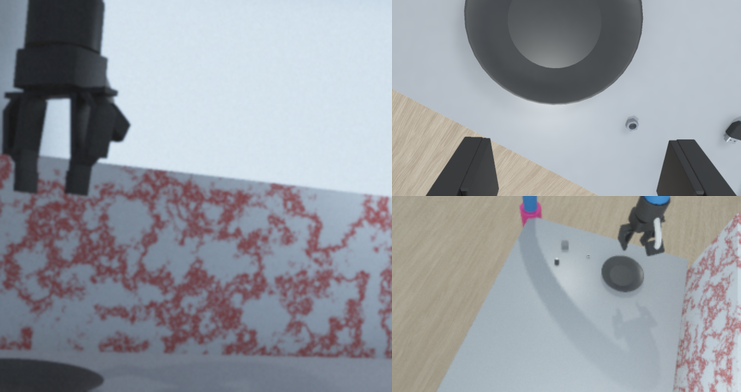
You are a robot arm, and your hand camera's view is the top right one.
**Question:** Along the approach axis only, how far from the fingertips to the plug, in mm? A rough figure will do. Answer in JSON.
**Answer:** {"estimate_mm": 182}

**Question:** The plug sits on which side of the fingers, left or right? Answer in JSON.
**Answer:** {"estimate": "right"}

